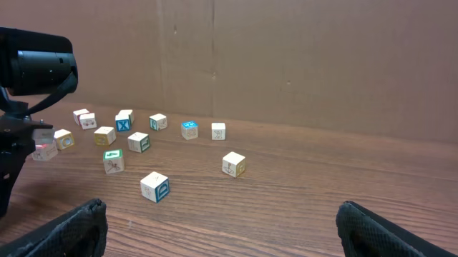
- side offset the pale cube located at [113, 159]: left by 20 cm
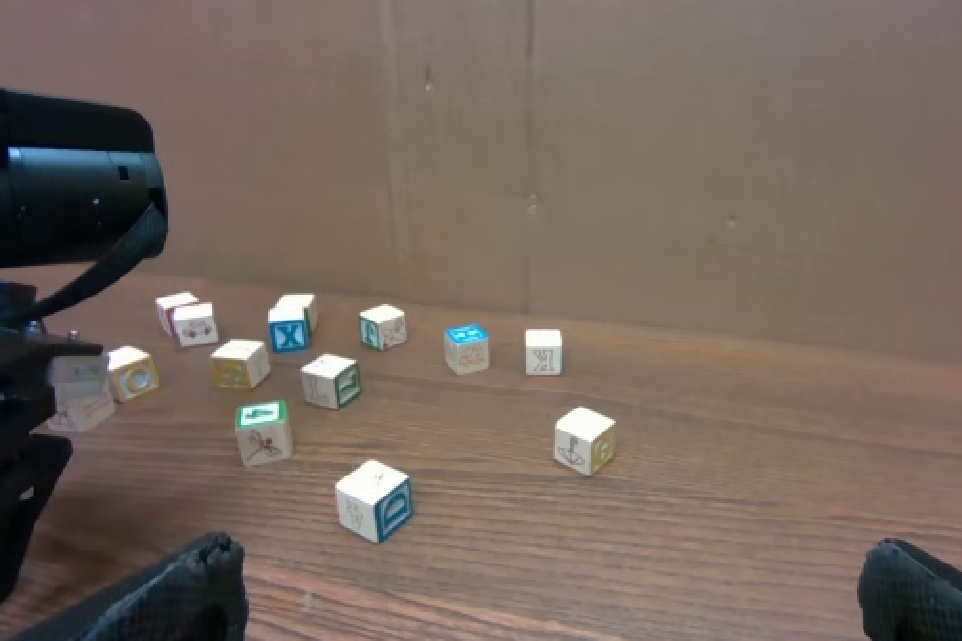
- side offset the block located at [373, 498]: left by 11 cm
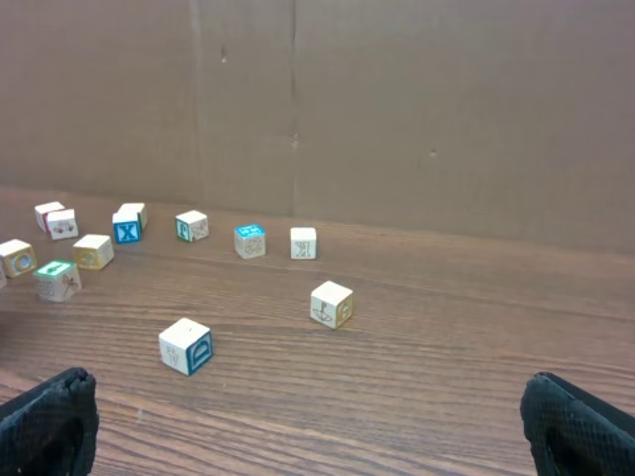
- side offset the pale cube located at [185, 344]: left by 11 cm
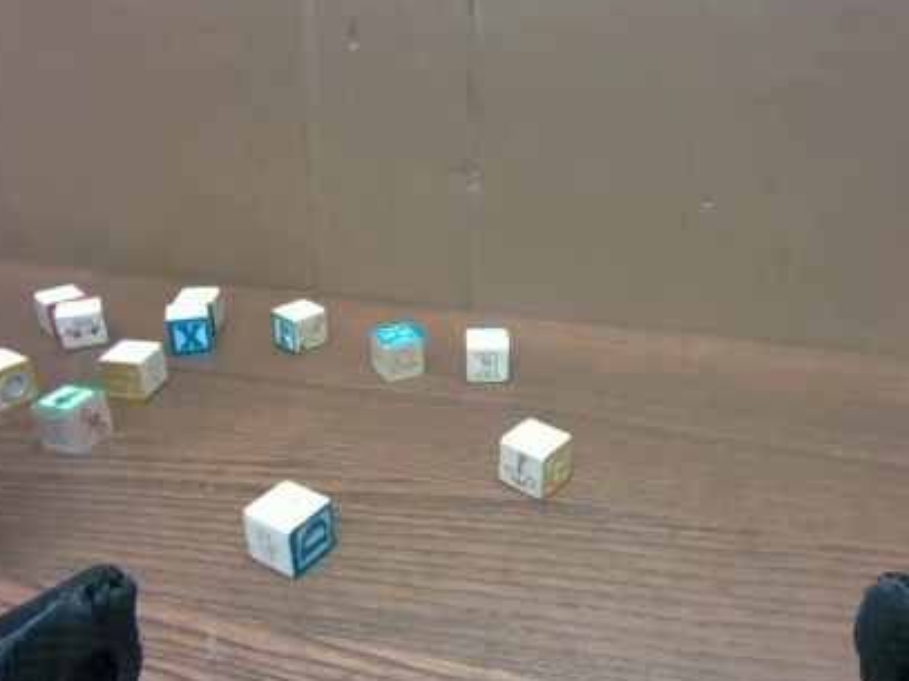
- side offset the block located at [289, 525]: left by 11 cm
